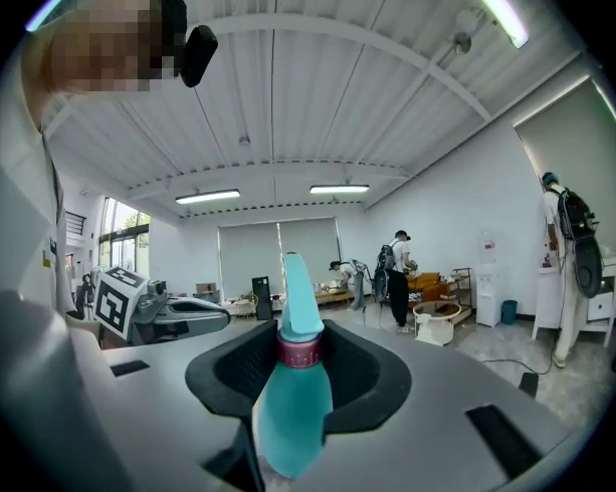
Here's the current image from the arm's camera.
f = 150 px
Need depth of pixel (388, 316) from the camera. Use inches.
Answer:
100.5 in
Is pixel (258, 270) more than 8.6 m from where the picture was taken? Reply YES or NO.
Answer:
NO
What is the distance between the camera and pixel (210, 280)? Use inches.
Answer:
141.0 in
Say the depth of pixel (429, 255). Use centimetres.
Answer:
259.5 cm
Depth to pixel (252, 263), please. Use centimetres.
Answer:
389.7 cm
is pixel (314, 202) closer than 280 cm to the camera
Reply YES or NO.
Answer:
NO
